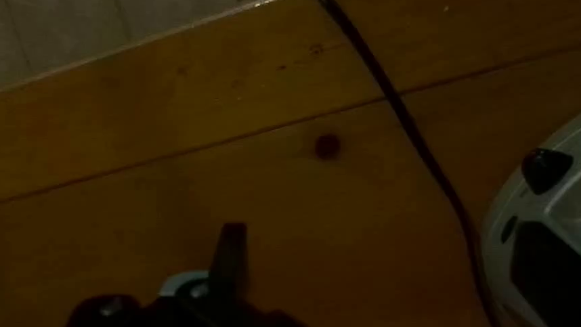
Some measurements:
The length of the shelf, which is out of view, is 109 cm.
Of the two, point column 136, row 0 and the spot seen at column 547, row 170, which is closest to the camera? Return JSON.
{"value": "spot seen at column 547, row 170"}
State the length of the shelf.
109 cm
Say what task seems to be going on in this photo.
Unclear; no task is evident
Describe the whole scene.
A dim view shows a brown wooden surface with plank seams and a dark knot, and a paler grey area at the top left. A black cord runs down across the wood towards a rounded grey-and-black object at the right edge. Dark gripper parts show at the bottom.
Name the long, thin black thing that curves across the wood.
A cord or cable
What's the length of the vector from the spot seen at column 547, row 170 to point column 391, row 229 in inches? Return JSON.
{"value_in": 5.0}
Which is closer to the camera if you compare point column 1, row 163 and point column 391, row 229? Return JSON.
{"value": "point column 391, row 229"}
